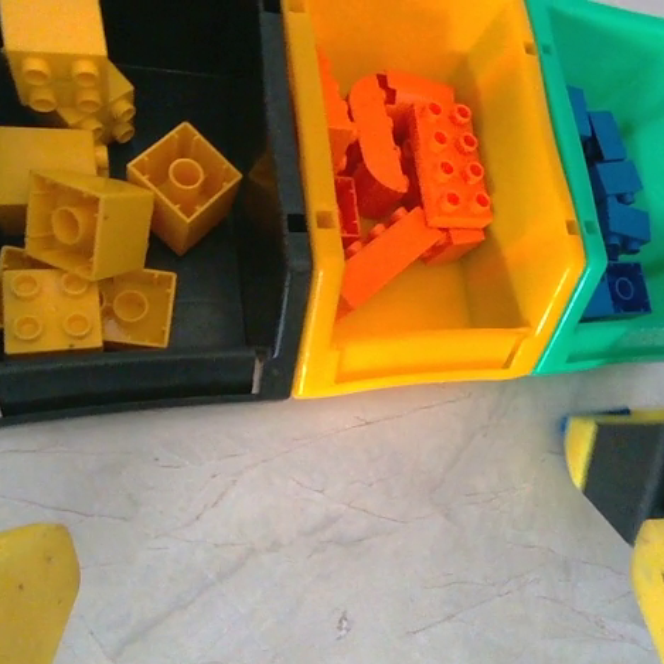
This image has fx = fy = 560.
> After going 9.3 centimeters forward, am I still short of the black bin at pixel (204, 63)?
Yep.
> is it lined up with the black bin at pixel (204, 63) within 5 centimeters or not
Nope.
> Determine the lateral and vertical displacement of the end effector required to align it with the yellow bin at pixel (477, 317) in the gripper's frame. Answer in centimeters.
Right 6.8 centimeters and down 4.6 centimeters.
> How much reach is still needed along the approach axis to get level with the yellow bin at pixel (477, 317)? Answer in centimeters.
20.3 centimeters.
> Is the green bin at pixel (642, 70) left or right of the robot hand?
Right.
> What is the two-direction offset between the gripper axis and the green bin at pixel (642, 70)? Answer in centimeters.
Right 16.0 centimeters and up 7.4 centimeters.
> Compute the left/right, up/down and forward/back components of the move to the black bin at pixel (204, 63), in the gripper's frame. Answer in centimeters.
Left 6.8 centimeters, up 7.6 centimeters and forward 22.1 centimeters.
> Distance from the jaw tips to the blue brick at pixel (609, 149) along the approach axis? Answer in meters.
0.272 meters.
